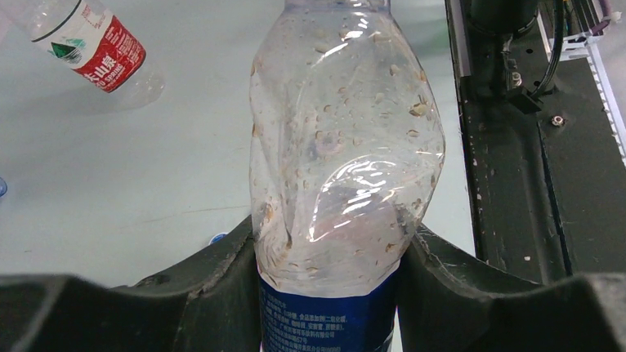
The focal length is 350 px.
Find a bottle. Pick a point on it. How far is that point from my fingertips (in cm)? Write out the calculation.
Where the fingertips would meet: pixel (334, 211), depth ≈ 14.9 cm
Bottle: pixel (76, 30), depth ≈ 33.8 cm
Ahead = object depth - fingertip depth = 33.8 - 14.9 = 18.9 cm
Right of the fingertips ≈ -25.4 cm
Down from the fingertips ≈ -15.3 cm
Straight-line distance = sqrt(ahead^2 + right^2 + down^2) = sqrt(18.9^2 + (-25.4)^2 + (-15.3)^2) = 35.2 cm
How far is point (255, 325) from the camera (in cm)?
9.8
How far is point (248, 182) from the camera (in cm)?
35.9
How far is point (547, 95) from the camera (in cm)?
32.7
